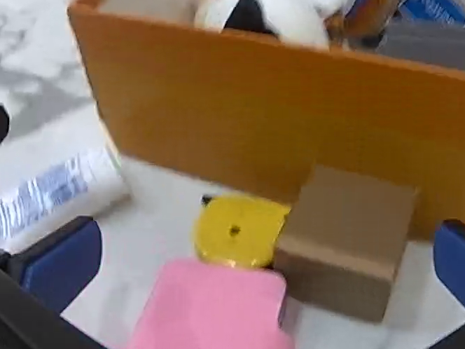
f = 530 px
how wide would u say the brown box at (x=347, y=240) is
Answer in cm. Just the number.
5.7

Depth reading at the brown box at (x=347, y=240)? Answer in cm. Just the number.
23.4

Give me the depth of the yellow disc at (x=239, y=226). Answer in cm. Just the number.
27.5

